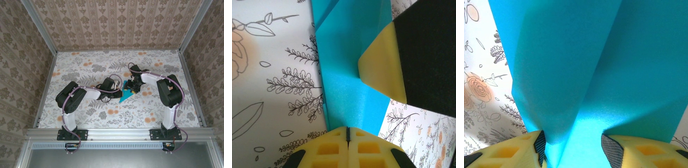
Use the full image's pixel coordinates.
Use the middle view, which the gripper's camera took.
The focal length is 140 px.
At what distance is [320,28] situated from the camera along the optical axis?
0.276 ft

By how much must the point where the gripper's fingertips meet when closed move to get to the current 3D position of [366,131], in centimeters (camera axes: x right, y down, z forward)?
(1.6, 0.4, 1.8)

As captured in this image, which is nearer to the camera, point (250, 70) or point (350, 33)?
point (250, 70)

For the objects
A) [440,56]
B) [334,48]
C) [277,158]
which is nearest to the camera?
[440,56]

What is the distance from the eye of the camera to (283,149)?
0.070 m

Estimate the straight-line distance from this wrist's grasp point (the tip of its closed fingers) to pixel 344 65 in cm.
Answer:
4.7

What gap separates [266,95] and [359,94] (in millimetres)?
62

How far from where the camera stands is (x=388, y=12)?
0.136 meters

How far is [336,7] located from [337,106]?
0.066m

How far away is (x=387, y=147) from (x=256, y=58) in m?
0.075

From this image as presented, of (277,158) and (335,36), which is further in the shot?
(335,36)

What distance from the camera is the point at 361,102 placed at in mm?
106

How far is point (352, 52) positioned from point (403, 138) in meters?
0.121

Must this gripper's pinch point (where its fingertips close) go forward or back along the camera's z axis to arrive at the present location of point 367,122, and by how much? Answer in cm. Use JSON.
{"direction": "forward", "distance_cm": 1.8}

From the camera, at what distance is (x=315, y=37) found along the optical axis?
0.275 feet

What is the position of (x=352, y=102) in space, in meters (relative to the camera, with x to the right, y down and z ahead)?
(0.006, 0.014, 0.100)

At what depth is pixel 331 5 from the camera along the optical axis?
8.9 centimetres

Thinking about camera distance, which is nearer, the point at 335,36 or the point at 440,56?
the point at 440,56

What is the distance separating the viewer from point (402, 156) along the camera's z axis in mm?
58

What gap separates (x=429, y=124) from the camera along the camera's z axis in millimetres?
215

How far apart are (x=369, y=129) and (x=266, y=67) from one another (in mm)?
89

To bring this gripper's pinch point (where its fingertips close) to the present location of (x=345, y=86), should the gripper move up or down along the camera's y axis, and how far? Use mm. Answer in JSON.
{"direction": "up", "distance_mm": 32}

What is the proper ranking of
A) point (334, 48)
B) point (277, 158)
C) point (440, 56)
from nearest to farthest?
point (440, 56) → point (277, 158) → point (334, 48)

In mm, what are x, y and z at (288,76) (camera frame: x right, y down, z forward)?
(-30, -4, 73)

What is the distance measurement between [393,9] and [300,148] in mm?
156

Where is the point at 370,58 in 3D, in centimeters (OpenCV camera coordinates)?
(1.4, -1.5, 7.7)

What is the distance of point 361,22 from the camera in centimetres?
10.8
